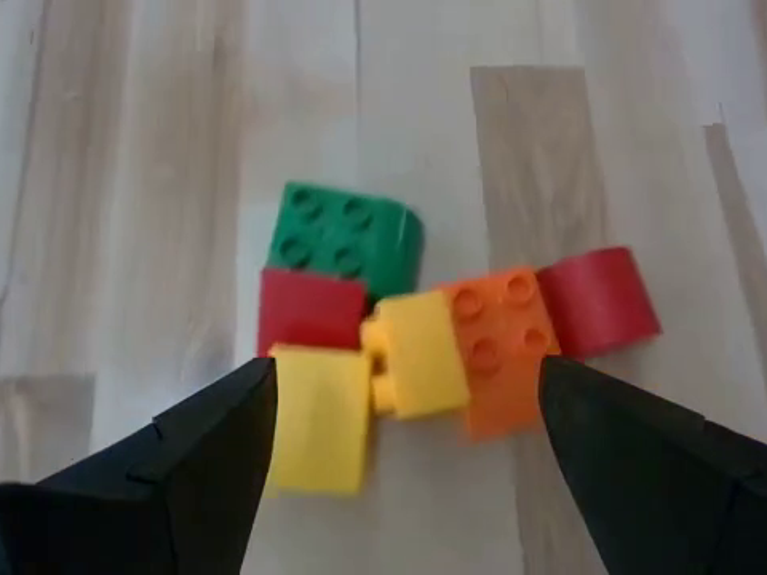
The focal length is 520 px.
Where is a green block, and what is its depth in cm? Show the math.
Location: (345, 233)
Edge pixels: (277, 224), (419, 258)
Apparent size = √((419 - 277)² + (258 - 224)²) = 146 px
True size ≈ 4.7 cm
Distance from the camera = focal length × true size / apparent size = 520 × 4.7 / 146 = 16.7 cm
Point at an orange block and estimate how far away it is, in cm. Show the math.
Location: (505, 336)
Edge pixels: (492, 275), (520, 427)
Apparent size = √((520 - 492)² + (427 - 275)²) = 155 px
True size ≈ 4.6 cm
Distance from the camera = focal length × true size / apparent size = 520 × 4.6 / 155 = 15.4 cm
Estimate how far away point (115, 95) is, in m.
0.191
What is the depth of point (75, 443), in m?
0.158
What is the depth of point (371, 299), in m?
0.156
